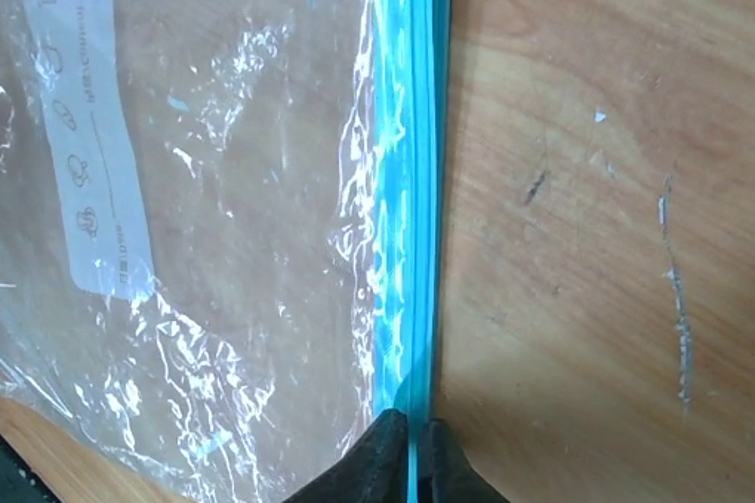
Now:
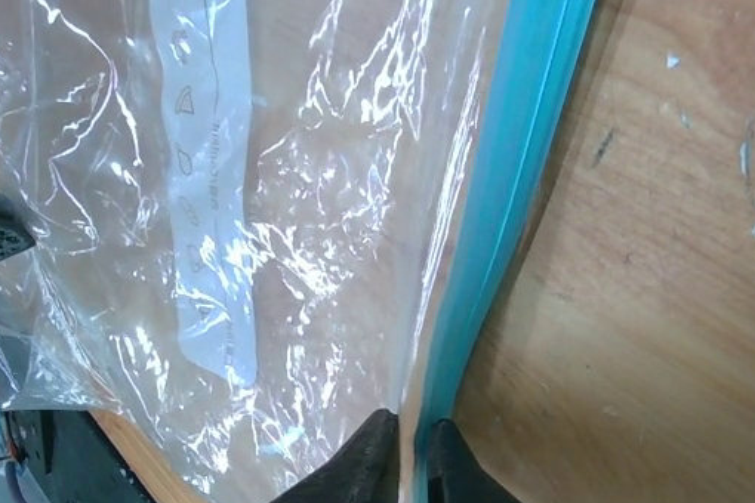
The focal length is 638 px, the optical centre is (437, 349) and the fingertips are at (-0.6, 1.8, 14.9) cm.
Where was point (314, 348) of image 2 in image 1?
[241, 355]
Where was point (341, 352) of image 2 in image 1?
[269, 360]
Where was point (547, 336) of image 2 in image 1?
[480, 356]
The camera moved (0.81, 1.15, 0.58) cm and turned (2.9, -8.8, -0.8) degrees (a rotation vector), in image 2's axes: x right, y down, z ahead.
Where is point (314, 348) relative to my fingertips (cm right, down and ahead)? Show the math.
Same point in image 1: (241, 355)
Lens distortion: small
With the camera's turn undone = (241, 355) rotated by (-2.9, 8.8, 0.8) degrees = (344, 385)
Parallax in y = 385 - 348 = 37 px
Pixels from centre = 385 - 349 = 36 px
Depth = (focal length × move down - pixels from centre × move ahead) / parallax = (638 × 1.15 - 36 × 0.58) / 37 = (733.7 - 20.88) / 37 = 712.82 / 37 = 19.3 cm
Right of the camera = (x - centre x) × depth / focal length = (314 - 437) × 19.3 / 638 = -3.7 cm
Down from the camera = (y - centre y) × depth / focal length = (348 - 349) × 19.3 / 638 = 0.0 cm
From the fingertips = (right, down, depth) - fingertips = (-3.7, 0.0, 19.3) - (-0.6, 1.8, 14.9) = (-3.1, -1.8, 4.4) cm
Would closing now pinch that exact spot? no
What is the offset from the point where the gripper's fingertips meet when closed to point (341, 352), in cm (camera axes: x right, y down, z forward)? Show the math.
Same point in image 1: (269, 360)
Lens distortion: small
With the camera's turn undone = (269, 360) rotated by (-2.9, 8.8, 0.8) degrees = (370, 390)
Parallax in y = 390 - 352 = 38 px
Pixels from centre = 390 - 349 = 41 px
Depth = (focal length × move down - pixels from centre × move ahead) / parallax = (638 × 1.15 - 41 × 0.58) / 38 = (733.7 - 23.78) / 38 = 709.92 / 38 = 18.7 cm
Right of the camera = (x - centre x) × depth / focal length = (341 - 437) × 18.7 / 638 = -2.8 cm
Down from the camera = (y - centre y) × depth / focal length = (352 - 349) × 18.7 / 638 = 0.1 cm
From the fingertips = (right, down, depth) - fingertips = (-2.8, 0.1, 18.7) - (-0.6, 1.8, 14.9) = (-2.2, -1.7, 3.8) cm
Would closing now pinch that exact spot? no
